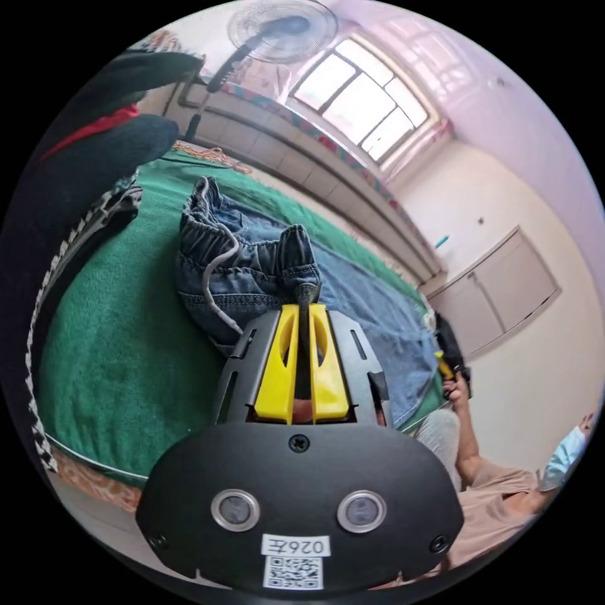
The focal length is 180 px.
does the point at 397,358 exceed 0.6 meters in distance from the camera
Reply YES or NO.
NO
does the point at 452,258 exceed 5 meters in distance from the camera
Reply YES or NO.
NO
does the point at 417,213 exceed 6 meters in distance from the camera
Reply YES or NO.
NO
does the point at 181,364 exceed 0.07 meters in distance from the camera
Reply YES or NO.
YES
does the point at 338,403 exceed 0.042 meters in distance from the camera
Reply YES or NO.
YES
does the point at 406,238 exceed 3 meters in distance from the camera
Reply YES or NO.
NO
